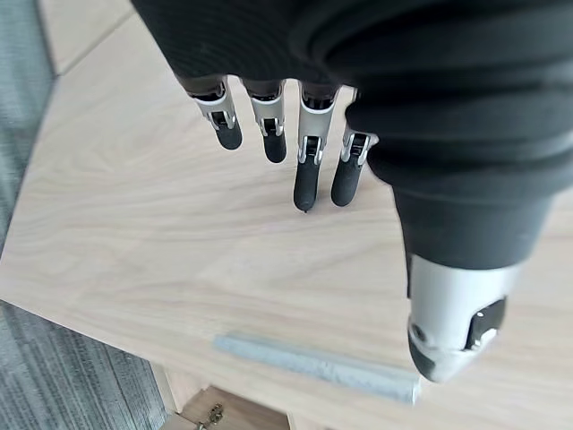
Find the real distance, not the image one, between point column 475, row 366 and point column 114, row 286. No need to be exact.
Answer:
It's about 41 cm.
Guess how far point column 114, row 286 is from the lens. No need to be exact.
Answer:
The camera is 38 cm from point column 114, row 286.
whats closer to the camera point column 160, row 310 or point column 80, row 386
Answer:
point column 160, row 310
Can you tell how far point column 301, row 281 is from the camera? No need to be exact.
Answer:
I'd estimate 22 cm.
